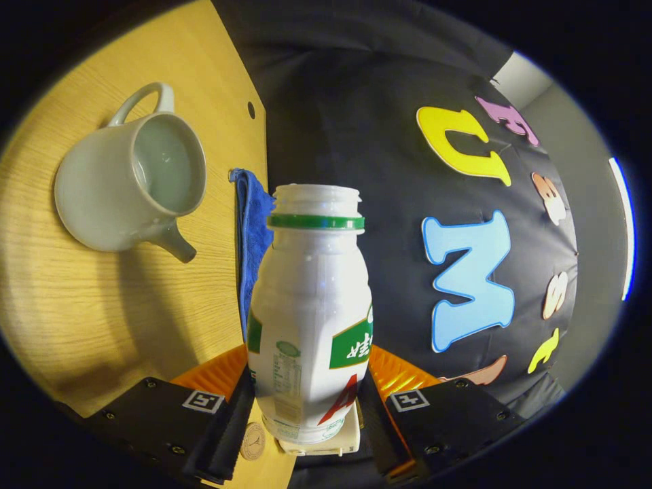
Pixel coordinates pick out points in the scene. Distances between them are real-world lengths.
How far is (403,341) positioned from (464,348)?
198mm

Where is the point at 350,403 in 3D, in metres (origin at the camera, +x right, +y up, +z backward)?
(0.017, -0.103, -0.091)

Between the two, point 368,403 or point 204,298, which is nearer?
point 368,403

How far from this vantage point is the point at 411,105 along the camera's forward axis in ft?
1.62

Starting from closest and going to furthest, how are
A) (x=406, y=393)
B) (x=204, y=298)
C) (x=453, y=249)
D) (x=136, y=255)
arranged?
(x=406, y=393), (x=136, y=255), (x=204, y=298), (x=453, y=249)

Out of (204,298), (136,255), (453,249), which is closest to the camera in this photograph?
(136,255)

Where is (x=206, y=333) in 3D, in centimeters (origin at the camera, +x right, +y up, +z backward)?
(-13.9, -12.0, -20.6)

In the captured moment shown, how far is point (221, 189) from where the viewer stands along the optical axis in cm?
30.0

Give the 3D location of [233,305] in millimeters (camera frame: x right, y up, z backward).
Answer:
(-133, -101, -281)

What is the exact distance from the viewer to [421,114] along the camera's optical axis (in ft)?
1.59

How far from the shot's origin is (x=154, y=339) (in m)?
0.13

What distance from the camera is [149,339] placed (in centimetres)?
12.1

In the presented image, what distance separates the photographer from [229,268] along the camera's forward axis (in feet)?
0.96

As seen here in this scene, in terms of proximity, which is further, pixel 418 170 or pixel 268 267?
pixel 418 170

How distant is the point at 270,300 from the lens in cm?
8.0

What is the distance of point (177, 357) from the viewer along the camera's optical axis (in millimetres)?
145

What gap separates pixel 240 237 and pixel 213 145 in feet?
0.59

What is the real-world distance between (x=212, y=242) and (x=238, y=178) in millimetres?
144

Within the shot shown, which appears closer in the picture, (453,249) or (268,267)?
(268,267)

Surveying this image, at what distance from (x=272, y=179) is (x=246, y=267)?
32.8cm

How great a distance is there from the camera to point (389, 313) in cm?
45.7

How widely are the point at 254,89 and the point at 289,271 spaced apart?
2.355 ft

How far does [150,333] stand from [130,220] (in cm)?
11.5
